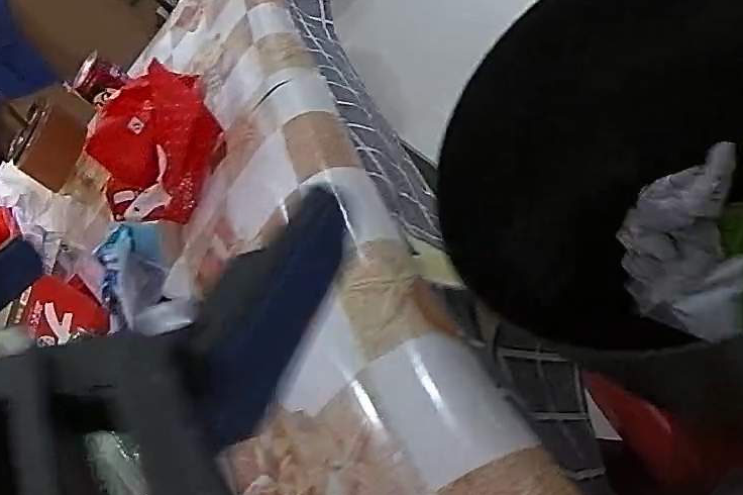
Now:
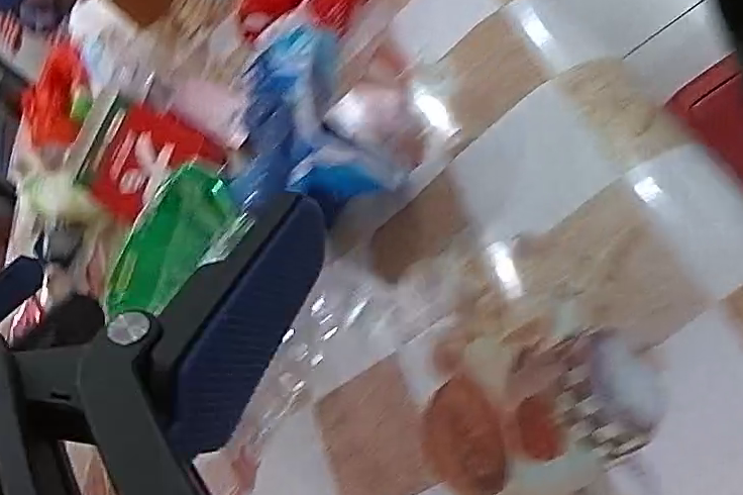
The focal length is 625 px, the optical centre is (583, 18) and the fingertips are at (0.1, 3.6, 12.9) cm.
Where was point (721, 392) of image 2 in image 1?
out of view
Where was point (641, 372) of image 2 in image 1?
out of view
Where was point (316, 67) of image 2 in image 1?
[136, 262]
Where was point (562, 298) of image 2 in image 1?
[329, 471]
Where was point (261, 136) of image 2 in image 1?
[113, 319]
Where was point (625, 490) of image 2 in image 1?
out of view
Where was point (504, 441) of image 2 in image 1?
out of view
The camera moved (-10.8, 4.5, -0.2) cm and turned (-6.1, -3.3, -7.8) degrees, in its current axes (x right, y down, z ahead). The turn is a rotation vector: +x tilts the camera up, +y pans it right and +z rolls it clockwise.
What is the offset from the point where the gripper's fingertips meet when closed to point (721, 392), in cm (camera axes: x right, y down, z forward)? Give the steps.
Same point in image 1: out of view, so can't triangulate
Depth by eye: about 16.9 cm
Right of the camera: about 4.4 cm
Down from the camera: about 11.9 cm
From the fingertips = (right, down, depth) - fingertips = (4.4, 11.9, 16.9) - (0.1, 3.6, 12.9) = (4.3, 8.3, 4.0) cm
Is that point where the fingertips would close? no
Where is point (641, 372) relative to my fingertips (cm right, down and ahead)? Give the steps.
Same point in image 1: out of view, so can't triangulate
Depth by eye: about 18.6 cm
Right of the camera: about 2.0 cm
Down from the camera: about 12.0 cm
From the fingertips = (right, down, depth) - fingertips = (2.0, 12.0, 18.6) - (0.1, 3.6, 12.9) = (1.9, 8.4, 5.7) cm
Is that point where the fingertips would close? no
